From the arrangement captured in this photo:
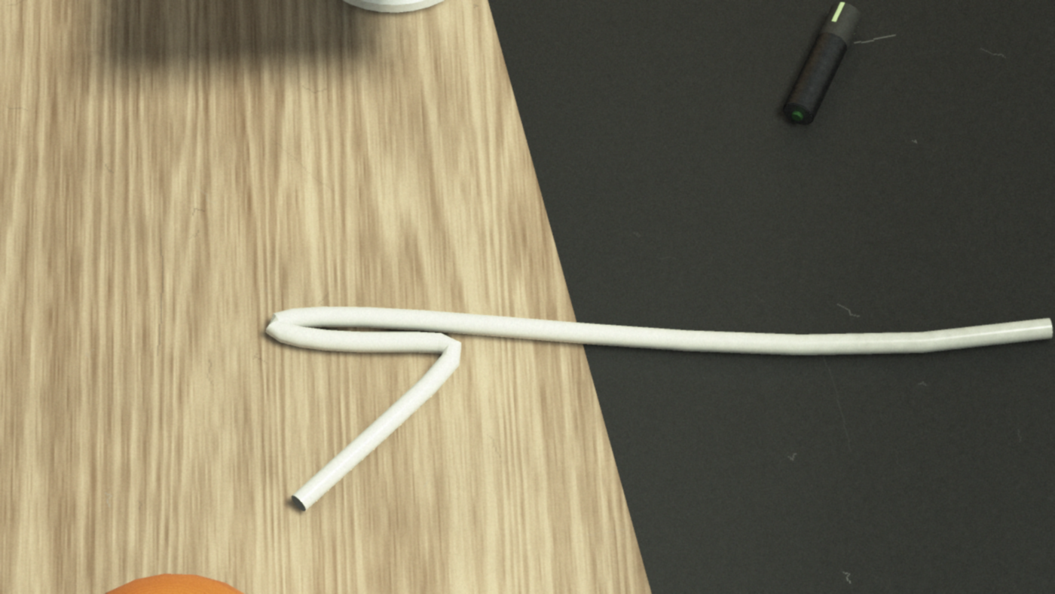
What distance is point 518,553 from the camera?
41.48 inches

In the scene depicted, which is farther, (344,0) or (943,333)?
(344,0)

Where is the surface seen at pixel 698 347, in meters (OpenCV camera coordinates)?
(0.052, 0.015, 1.087)

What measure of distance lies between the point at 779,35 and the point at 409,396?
18.2 cm

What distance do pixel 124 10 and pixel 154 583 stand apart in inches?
9.92

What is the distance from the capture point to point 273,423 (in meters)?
1.079

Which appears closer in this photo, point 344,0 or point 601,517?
point 601,517

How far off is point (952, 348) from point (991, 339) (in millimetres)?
12

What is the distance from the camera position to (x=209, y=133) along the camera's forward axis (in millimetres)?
1139

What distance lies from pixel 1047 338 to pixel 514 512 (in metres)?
0.172

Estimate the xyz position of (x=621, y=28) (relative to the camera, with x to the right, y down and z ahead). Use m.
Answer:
(0.030, -0.087, 1.158)

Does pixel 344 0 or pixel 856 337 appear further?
pixel 344 0

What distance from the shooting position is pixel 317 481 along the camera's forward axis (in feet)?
3.478

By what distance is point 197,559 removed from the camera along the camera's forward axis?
3.458ft

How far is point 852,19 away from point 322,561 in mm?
252

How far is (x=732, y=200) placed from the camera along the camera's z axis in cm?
112.1

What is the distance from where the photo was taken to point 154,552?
3.463 ft

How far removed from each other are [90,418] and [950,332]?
0.261 metres

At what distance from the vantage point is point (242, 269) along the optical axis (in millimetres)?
1110

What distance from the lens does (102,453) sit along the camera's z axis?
1.074 m

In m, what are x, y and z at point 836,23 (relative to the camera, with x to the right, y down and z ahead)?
(0.099, -0.087, 1.145)
